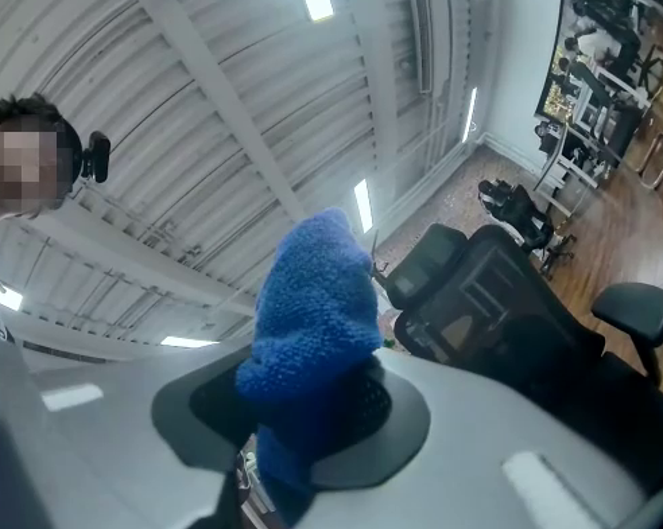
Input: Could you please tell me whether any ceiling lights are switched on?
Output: Yes, several ceiling lights are lit.
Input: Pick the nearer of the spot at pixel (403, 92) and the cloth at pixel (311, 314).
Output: The cloth at pixel (311, 314)
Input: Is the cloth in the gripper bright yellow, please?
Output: No, it's blue.
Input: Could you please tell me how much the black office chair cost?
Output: I can't tell its price from the photo.
